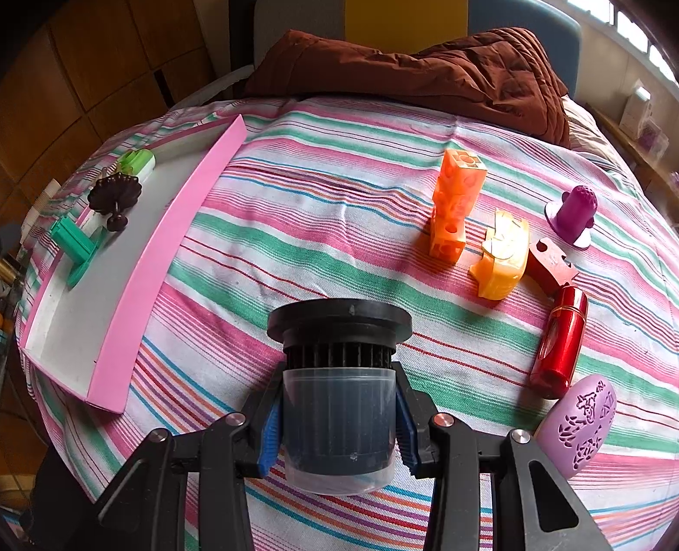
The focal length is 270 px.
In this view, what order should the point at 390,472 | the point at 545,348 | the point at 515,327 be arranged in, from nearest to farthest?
the point at 390,472 → the point at 545,348 → the point at 515,327

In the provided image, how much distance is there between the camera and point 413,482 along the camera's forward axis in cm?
8.8

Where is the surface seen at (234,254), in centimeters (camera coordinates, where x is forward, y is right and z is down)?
(16.4, -6.8, -1.5)

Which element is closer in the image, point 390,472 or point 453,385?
point 390,472

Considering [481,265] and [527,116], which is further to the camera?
[527,116]

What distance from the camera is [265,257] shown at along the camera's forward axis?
0.161 metres

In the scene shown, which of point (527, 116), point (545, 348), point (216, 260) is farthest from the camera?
point (527, 116)

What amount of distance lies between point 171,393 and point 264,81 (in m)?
0.409

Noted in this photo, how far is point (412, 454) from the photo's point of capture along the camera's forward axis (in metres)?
0.064

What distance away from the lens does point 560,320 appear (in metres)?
0.109

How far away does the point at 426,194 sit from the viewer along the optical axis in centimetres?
18.8

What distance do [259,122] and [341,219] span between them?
23.6cm

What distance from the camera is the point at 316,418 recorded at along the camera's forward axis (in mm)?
76

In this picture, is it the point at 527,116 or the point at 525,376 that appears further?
the point at 527,116

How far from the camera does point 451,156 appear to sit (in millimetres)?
127

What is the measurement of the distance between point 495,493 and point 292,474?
0.230 ft

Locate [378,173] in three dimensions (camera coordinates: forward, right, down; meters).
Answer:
(0.204, 0.032, -0.083)

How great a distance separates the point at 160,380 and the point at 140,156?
0.277 m

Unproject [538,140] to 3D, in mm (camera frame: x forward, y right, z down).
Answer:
(233, 247, -176)

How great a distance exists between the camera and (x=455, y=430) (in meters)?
0.067

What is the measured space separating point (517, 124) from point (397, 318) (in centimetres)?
34.7

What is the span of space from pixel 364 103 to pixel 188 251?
0.284m

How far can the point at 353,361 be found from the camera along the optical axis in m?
0.087
